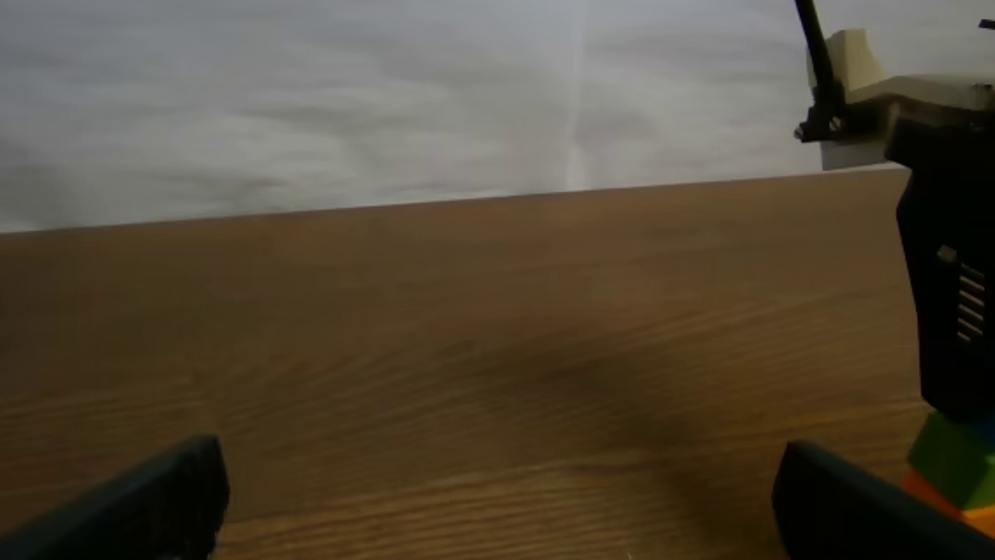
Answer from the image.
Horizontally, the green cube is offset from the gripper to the right.
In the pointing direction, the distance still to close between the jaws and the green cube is 10 centimetres.
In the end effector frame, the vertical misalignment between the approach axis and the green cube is 9 centimetres down.
